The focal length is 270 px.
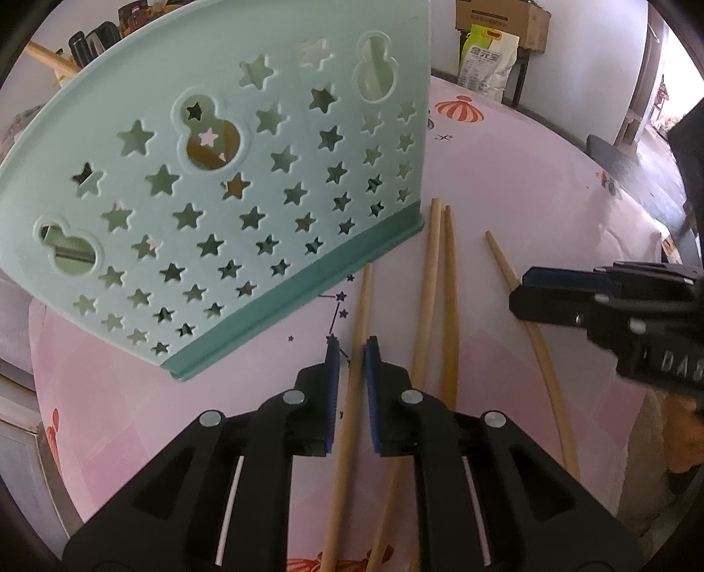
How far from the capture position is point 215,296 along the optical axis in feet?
0.336

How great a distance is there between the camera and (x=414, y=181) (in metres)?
0.131

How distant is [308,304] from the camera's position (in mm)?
150

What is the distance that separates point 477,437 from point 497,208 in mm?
166

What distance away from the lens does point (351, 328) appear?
0.467 feet

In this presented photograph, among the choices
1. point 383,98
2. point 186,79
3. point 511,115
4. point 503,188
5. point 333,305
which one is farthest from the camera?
point 511,115

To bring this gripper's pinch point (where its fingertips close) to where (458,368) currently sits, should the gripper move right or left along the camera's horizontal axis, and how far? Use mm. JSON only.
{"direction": "right", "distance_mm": 53}

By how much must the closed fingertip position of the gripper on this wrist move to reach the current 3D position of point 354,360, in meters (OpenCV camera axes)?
(0.001, 0.005, 0.003)

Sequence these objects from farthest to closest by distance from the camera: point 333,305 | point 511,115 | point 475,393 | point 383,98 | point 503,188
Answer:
1. point 511,115
2. point 503,188
3. point 333,305
4. point 475,393
5. point 383,98

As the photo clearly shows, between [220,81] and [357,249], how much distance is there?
4.23 inches

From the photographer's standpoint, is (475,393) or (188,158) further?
(475,393)

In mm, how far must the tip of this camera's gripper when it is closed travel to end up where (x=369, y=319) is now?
22

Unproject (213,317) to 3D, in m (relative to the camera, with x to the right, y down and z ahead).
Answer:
(-0.063, 0.016, 0.110)

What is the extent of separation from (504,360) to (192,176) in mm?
157

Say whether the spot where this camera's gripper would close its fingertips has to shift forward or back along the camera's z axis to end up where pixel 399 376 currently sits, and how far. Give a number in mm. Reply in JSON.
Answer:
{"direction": "back", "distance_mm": 36}

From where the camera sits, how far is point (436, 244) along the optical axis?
0.530 feet

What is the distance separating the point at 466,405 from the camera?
0.380 ft

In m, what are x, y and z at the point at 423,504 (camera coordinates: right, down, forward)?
(0.017, 0.054, 0.048)

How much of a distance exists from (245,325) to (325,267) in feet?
0.168

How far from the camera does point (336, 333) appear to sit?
14.1 cm

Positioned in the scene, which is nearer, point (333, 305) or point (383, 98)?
point (383, 98)

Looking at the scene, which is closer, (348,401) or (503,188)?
(348,401)

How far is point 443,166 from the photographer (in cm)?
20.5

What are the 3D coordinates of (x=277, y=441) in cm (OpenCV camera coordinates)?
(-2.0, 4.2, 6.1)

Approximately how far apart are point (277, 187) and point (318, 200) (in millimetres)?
20

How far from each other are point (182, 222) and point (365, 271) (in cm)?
10.6

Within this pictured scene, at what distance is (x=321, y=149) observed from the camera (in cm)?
8.3
